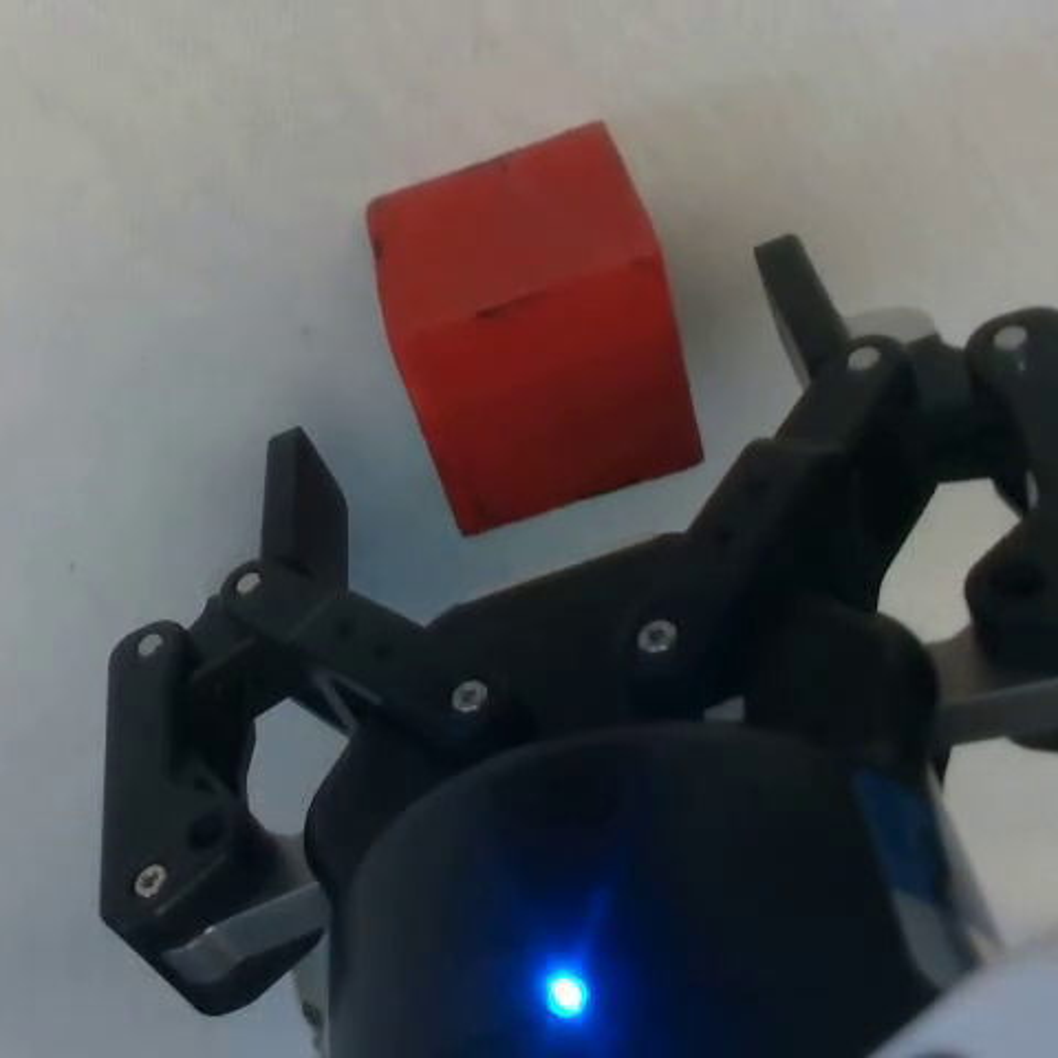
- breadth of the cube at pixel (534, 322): 48 millimetres
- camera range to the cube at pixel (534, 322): 231 millimetres
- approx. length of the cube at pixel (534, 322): 68 millimetres
